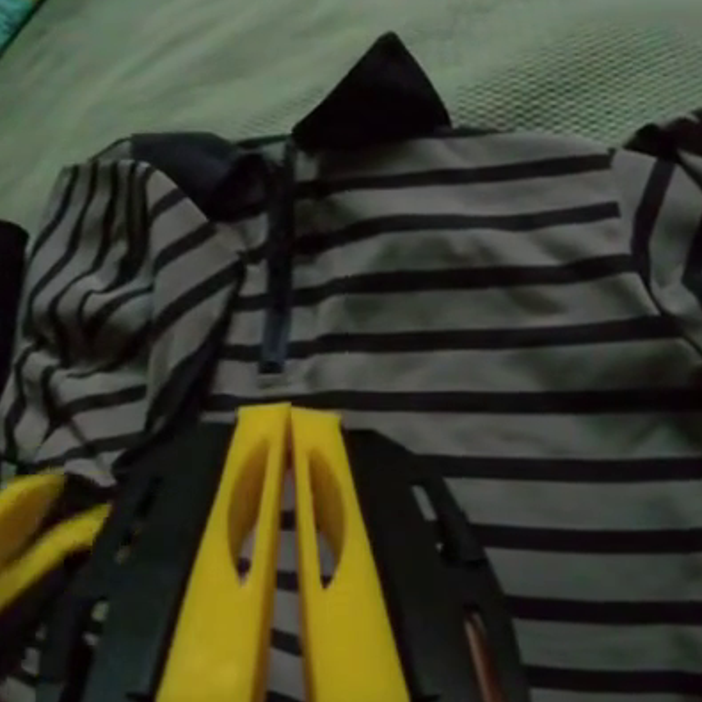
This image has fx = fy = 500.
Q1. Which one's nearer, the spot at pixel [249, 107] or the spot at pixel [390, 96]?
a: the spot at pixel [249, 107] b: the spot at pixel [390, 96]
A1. b

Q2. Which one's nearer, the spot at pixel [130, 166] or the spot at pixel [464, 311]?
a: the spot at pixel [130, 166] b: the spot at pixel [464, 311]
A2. b

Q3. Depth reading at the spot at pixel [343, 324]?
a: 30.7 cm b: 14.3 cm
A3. a

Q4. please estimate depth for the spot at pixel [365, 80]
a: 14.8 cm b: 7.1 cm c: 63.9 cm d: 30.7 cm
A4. d

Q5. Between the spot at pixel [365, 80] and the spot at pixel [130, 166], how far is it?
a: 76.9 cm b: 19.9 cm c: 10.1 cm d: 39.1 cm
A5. b

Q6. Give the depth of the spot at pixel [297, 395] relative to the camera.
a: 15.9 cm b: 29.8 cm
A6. b

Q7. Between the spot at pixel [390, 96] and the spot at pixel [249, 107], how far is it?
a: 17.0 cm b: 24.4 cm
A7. a

